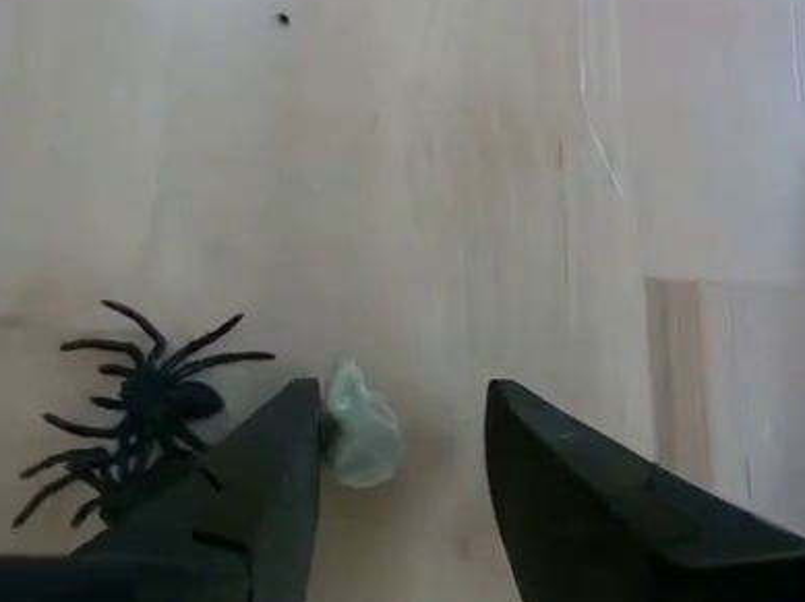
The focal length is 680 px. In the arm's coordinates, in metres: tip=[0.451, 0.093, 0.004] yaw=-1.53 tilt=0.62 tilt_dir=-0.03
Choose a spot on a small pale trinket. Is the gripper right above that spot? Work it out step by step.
Small pale trinket: pixel (363, 429)
Spot straight below the gripper: (415, 419)
Offset right in the image ≈ -0.009 m
Offset up in the image ≈ -0.002 m
Image right, in the arm's axes = (cos(yaw), sin(yaw)) = (cos(-1.53), sin(-1.53)) = (0.041, -0.999)
Image up, in the arm's axes = (-sin(yaw), cos(yaw)) = (0.999, 0.041)
Move = offset right × image right + offset up × image up = -0.009 × (0.041, -0.999) + (-0.002) × (0.999, 0.041) = (-0.002, 0.009) m
Target = tip + move = (0.451, 0.093) + (-0.002, 0.009) = (0.449, 0.102) m
Length of the move = √((-0.002)² + 0.009²) = 0.009 m
Lined up (within 0.02 m)? 0.009 < 0.02, so yes
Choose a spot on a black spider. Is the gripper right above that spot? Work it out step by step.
Black spider: pixel (141, 410)
Spot straight below the gripper: (415, 419)
Offset right in the image ≈ -0.045 m
Offset up in the image ≈ 0.001 m
Image right, in the arm's axes = (cos(yaw), sin(yaw)) = (cos(-1.53), sin(-1.53)) = (0.041, -0.999)
Image up, in the arm's axes = (-sin(yaw), cos(yaw)) = (0.999, 0.041)
Move = offset right × image right + offset up × image up = -0.045 × (0.041, -0.999) + 0.001 × (0.999, 0.041) = (-0.001, 0.045) m
Target = tip + move = (0.451, 0.093) + (-0.001, 0.045) = (0.450, 0.138) m
Length of the move = √((-0.001)² + 0.045²) = 0.045 m
Lined up (within 0.02 m)? 0.045 ≥ 0.02, so no
